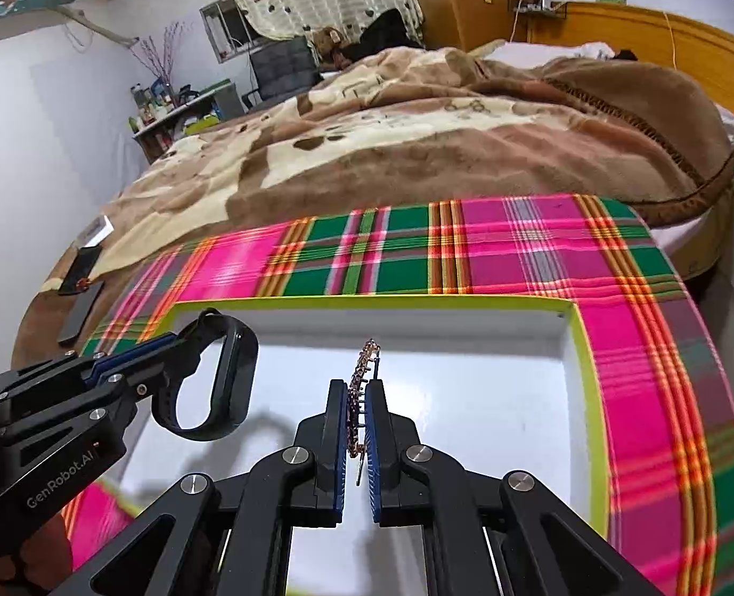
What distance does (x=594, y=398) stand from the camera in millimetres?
113

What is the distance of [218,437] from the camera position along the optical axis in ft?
0.41

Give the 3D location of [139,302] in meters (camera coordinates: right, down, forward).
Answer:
(-0.261, 0.004, 0.313)

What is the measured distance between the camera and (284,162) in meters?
0.65

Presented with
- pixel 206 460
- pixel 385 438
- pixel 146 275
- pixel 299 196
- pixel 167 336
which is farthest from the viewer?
pixel 299 196

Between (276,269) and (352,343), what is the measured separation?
12.0 cm

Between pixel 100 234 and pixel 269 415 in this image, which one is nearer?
pixel 269 415

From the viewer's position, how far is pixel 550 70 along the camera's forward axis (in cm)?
64.8

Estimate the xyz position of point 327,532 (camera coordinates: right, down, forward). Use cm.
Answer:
(-1.8, 11.1, 12.6)

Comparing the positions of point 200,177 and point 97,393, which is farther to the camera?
point 200,177

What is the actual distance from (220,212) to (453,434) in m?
0.57

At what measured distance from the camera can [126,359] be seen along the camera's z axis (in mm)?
122

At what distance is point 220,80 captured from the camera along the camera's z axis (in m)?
1.95

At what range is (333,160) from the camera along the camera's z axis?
22.59 inches

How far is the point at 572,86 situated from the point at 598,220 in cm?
62.7

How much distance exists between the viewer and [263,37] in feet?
5.77

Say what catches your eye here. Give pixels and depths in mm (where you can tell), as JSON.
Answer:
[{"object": "rose-gold rhinestone hair clip", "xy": [363, 363], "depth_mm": 145}, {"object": "shallow white tray", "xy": [575, 370], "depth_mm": 140}, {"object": "band", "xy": [235, 376]}]

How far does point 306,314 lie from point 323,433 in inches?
4.98
